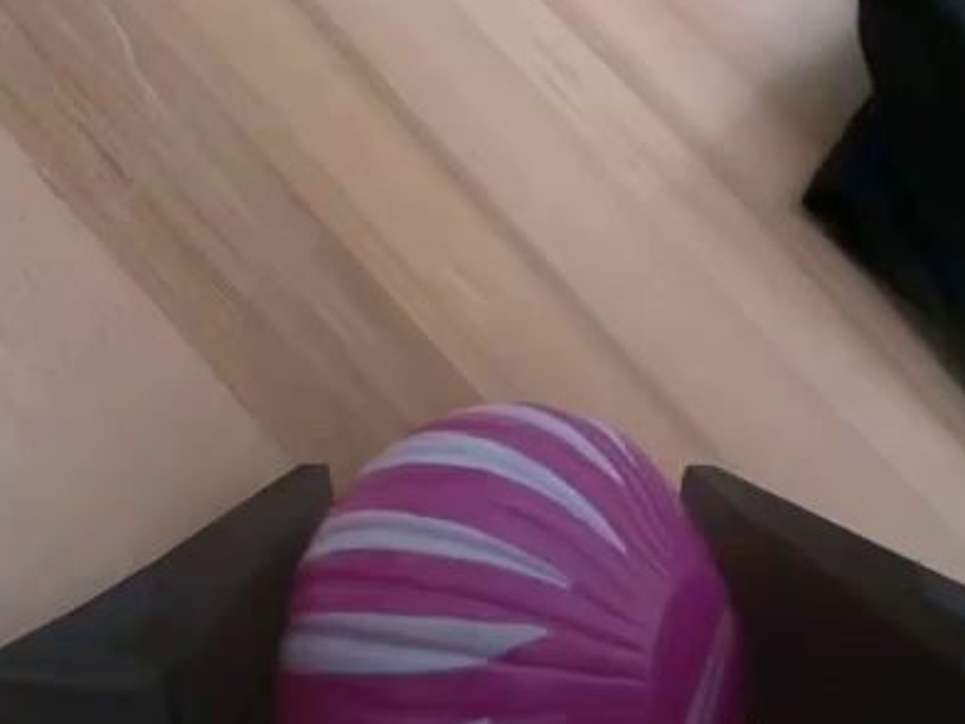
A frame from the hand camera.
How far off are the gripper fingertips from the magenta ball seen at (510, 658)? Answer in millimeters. around 38 millimeters
